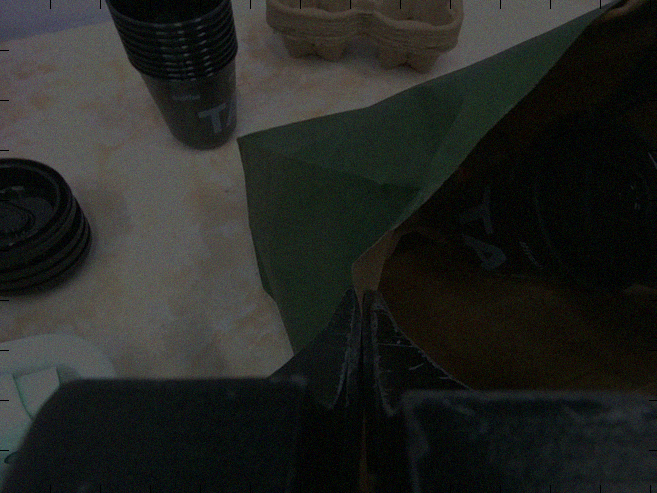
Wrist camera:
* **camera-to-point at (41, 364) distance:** 23 centimeters
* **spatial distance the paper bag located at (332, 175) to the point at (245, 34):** 47 centimeters
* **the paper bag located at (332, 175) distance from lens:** 16 centimeters
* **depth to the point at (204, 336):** 34 centimeters
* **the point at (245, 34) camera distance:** 55 centimeters
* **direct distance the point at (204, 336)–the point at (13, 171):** 19 centimeters
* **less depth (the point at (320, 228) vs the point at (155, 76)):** The point at (320, 228)
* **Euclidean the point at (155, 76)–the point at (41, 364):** 23 centimeters
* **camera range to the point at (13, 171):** 35 centimeters
